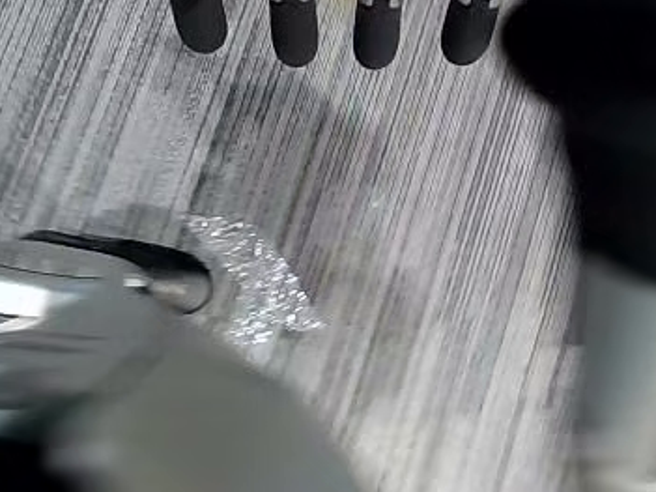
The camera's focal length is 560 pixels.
distance from the surface at (217,399) to the surface at (387,30)? No need to be exact.
13 cm.
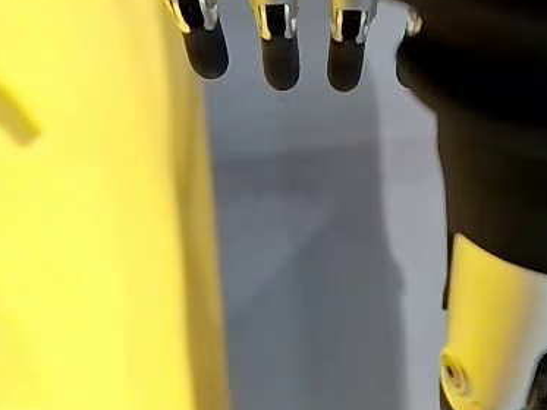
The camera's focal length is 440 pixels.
distance from the surface at (72,256) to the surface at (28,13)? No need to be exact.
10 cm.
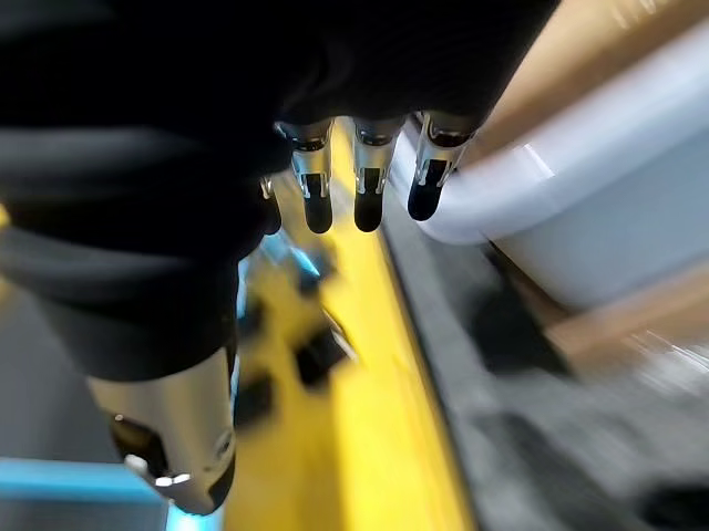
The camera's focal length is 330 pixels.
distance from the surface at (616,229) to the surface at (192,361)? No need to be exact.
32 cm.
